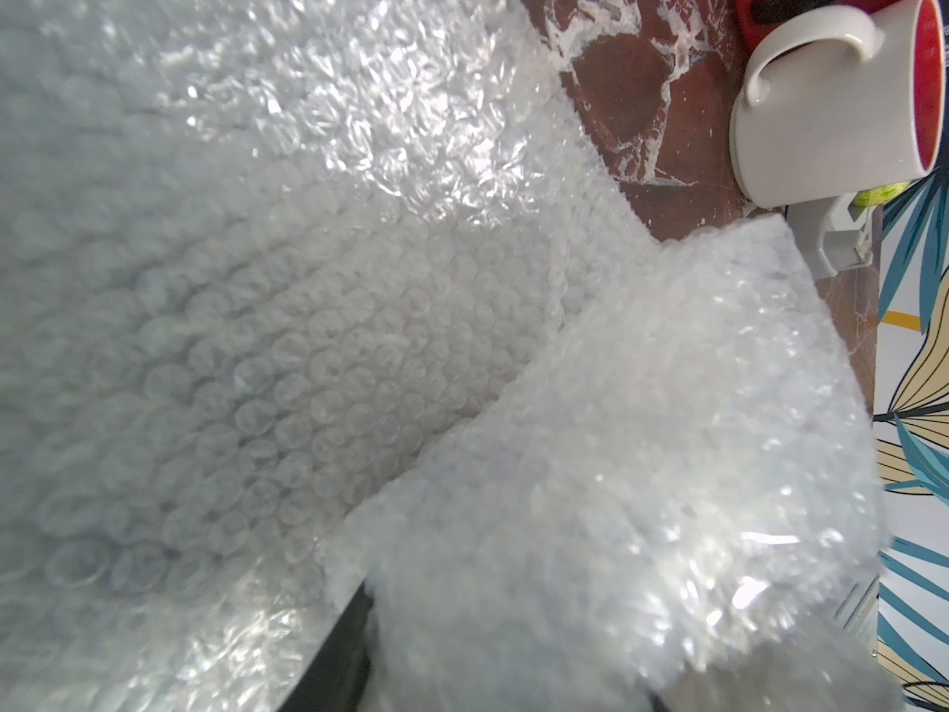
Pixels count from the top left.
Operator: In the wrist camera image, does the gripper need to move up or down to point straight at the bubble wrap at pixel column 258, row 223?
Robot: Up
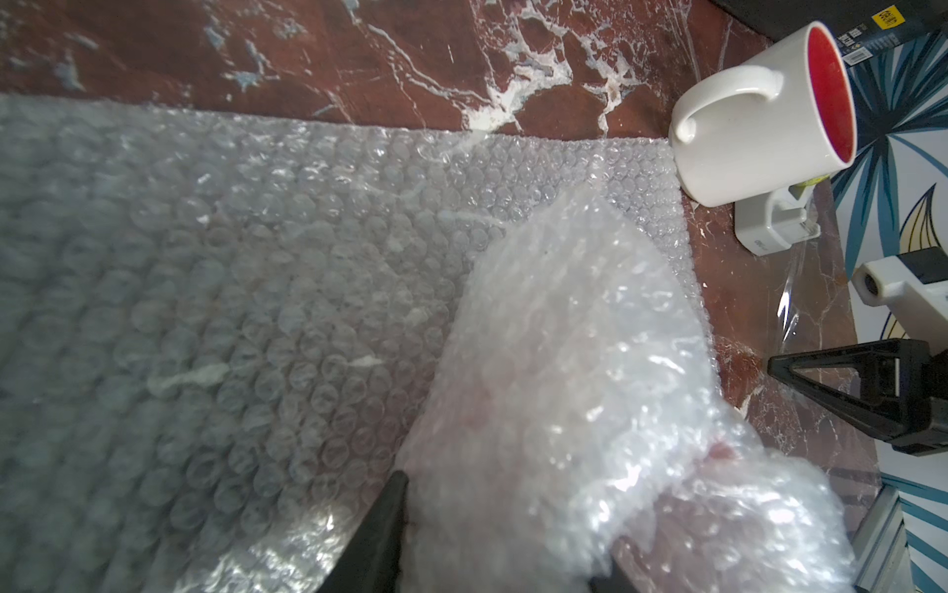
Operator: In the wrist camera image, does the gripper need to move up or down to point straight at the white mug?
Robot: Up
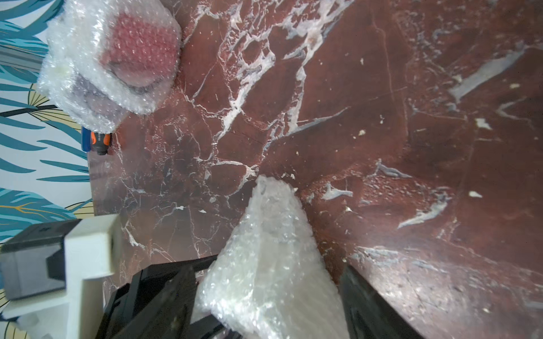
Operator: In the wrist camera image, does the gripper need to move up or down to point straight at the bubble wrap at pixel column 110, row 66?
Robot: Up
